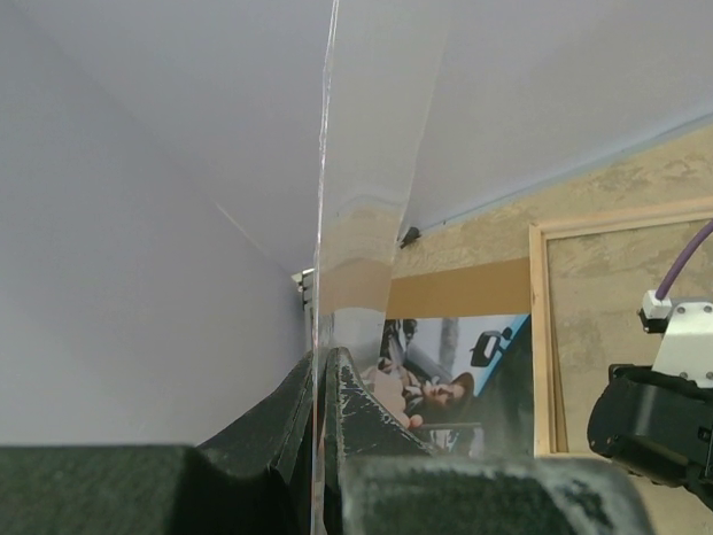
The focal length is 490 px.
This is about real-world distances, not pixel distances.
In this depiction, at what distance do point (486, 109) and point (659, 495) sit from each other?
502 mm

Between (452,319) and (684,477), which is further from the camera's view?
(452,319)

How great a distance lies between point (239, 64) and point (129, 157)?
182mm

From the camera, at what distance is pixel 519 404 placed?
596 mm

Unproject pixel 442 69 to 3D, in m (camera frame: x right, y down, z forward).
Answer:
(0.110, -0.254, 0.635)

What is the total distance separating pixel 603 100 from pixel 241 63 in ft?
1.608

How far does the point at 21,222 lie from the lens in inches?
17.86

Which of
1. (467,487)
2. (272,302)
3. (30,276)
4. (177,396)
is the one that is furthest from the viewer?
(272,302)

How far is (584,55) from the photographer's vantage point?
2.066 ft

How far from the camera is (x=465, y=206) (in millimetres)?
811

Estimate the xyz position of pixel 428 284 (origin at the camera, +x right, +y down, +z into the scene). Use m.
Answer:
(0.111, 0.026, 0.759)

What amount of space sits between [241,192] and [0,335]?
0.420 meters

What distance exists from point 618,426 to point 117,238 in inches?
20.49

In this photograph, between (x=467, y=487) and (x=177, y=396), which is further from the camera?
(x=177, y=396)

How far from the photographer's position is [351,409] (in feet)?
0.303

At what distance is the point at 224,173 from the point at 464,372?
44.7 centimetres

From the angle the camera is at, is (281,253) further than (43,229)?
Yes

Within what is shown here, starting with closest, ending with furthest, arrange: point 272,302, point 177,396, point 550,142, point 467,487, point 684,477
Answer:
point 467,487
point 684,477
point 177,396
point 550,142
point 272,302

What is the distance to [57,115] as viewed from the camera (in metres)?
0.537

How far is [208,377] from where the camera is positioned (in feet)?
2.013

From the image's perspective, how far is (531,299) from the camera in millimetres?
665

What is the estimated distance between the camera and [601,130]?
2.365ft

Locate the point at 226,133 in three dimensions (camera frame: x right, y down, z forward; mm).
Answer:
(-180, -185, 683)
